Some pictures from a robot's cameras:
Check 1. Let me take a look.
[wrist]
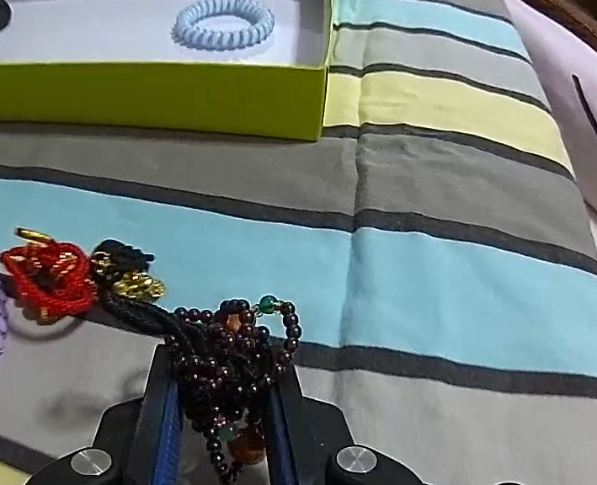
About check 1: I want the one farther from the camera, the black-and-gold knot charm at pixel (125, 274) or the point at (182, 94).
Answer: The point at (182, 94)
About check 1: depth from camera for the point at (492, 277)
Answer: Approximately 16.5cm
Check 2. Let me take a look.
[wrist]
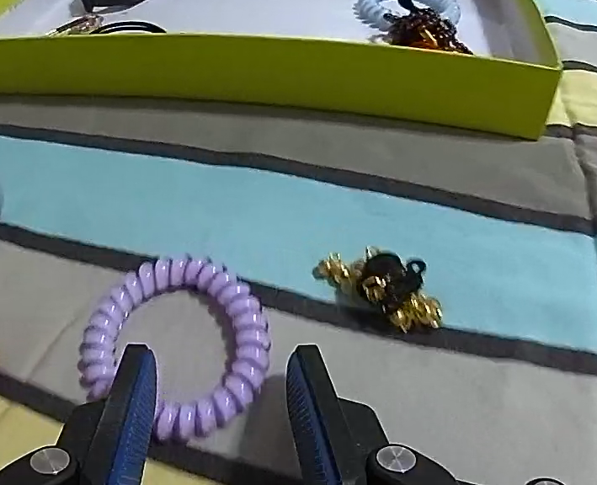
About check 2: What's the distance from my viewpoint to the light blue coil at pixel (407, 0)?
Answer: Approximately 20.9cm
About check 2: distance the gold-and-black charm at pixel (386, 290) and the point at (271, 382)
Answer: Approximately 3.9cm
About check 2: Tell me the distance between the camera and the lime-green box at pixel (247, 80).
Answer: Approximately 19.4cm
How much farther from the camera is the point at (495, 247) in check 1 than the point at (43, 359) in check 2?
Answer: 3.8cm
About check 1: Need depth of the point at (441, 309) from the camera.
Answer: Approximately 15.6cm
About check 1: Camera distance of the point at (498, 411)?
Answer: Approximately 13.6cm
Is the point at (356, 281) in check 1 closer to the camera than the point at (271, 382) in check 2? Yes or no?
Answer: No
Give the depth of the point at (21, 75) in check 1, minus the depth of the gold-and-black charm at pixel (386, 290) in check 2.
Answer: 4.6cm
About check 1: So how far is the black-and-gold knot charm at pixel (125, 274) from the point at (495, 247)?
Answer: Approximately 12.4cm
